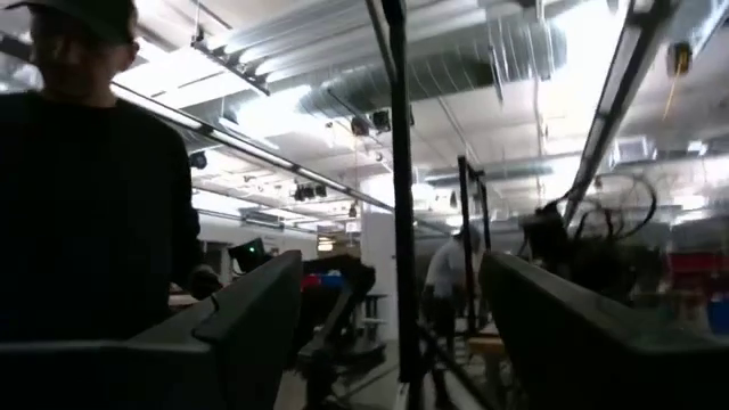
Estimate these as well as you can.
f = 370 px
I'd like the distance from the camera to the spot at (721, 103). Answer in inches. Somewhere near 148.1 inches.
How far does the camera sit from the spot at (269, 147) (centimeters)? Approximately 374.3 centimeters.
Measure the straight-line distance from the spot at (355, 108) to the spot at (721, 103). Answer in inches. Roughly 148.7 inches.
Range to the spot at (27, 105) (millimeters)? Roughly 621 millimeters.
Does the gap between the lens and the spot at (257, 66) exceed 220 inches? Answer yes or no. No
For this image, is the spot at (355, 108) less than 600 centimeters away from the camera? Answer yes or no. Yes
